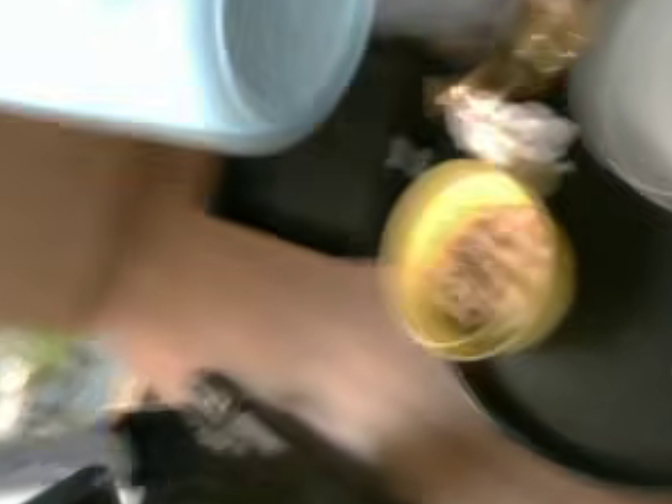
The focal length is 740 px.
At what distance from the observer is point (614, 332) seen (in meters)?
0.422

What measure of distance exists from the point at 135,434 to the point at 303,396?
0.177 meters

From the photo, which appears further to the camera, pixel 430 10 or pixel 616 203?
pixel 430 10

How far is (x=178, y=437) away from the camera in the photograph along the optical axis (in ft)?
1.658

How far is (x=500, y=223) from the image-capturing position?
484 millimetres

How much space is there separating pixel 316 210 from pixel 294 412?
0.590 ft

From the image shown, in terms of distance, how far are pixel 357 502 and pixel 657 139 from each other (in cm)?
32.4

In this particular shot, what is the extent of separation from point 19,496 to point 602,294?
35.7cm

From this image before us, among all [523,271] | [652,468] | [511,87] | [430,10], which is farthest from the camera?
[430,10]

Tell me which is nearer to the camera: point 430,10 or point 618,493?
point 618,493

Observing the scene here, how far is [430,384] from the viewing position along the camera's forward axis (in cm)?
52.9

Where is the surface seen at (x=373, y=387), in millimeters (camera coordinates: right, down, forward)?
(31, 105, 575)

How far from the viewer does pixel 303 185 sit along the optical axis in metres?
0.702

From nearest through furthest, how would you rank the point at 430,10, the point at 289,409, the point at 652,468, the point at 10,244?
the point at 652,468
the point at 430,10
the point at 289,409
the point at 10,244

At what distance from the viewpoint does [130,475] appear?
463 mm

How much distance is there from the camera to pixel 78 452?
0.464m

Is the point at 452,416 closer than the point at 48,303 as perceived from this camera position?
Yes

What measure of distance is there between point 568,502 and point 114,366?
2.144ft

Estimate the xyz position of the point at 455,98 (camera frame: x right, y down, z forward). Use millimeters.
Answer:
(87, -111, 526)

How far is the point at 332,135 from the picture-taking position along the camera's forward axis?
682 millimetres

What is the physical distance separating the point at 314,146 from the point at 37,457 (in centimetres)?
36.5

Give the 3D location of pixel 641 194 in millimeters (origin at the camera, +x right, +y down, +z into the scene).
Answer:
(184, -35, 425)

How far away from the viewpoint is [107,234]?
100.8 cm
